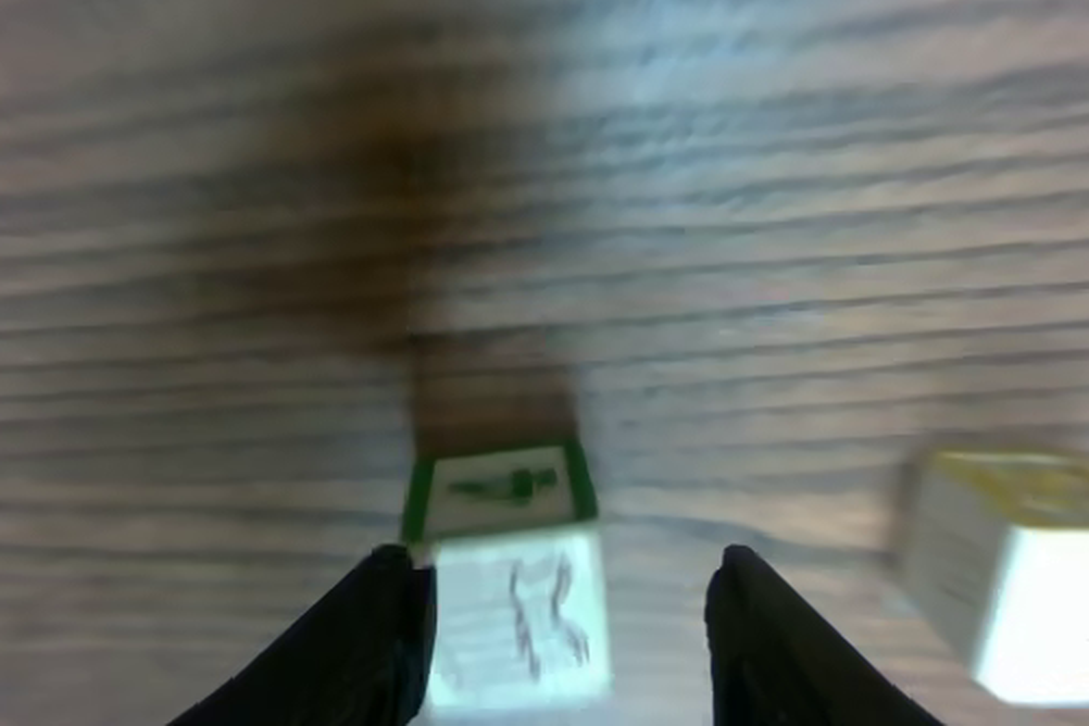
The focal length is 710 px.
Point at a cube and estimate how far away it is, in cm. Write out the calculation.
Location: (498, 505)
Edge pixels: (438, 590), (602, 569)
Span in pixels = √((602 − 438)² + (590 − 569)²) = 165 px
Real span ≈ 2.3 cm
Distance from the camera = focal length × real span ÷ span in pixels = 710 × 2.3 ÷ 165 = 9.9 cm
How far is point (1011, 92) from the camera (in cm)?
11.4
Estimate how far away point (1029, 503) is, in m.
0.12
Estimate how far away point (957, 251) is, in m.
0.12
